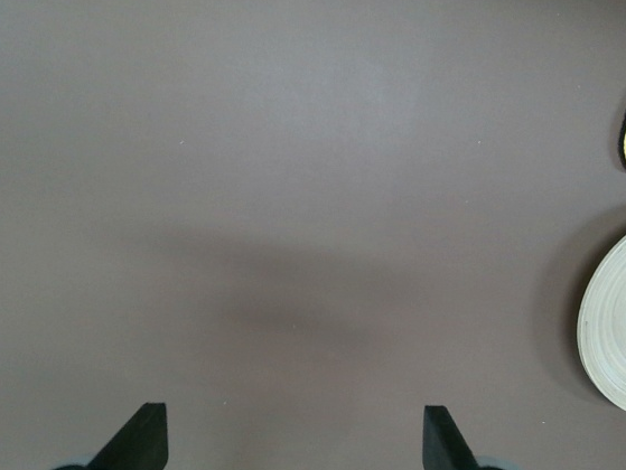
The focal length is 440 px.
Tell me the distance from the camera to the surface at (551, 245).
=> 56.1 centimetres
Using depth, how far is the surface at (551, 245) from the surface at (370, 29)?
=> 36.0 centimetres
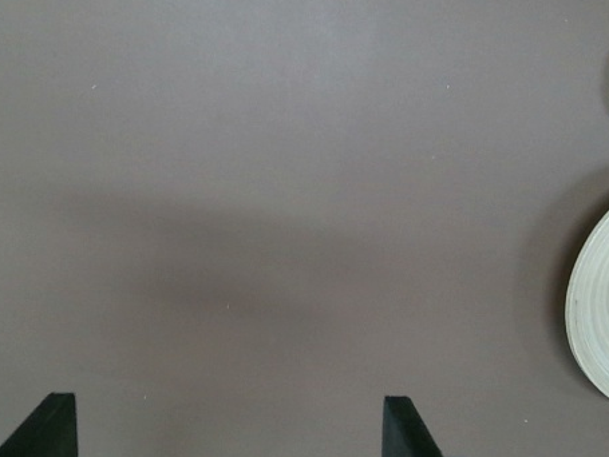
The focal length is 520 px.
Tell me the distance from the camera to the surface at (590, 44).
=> 55.6 centimetres
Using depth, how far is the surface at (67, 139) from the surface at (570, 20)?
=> 54.0 centimetres
